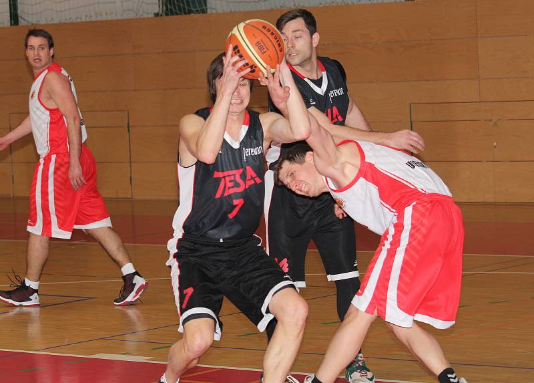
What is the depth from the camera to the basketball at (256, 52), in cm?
672.9
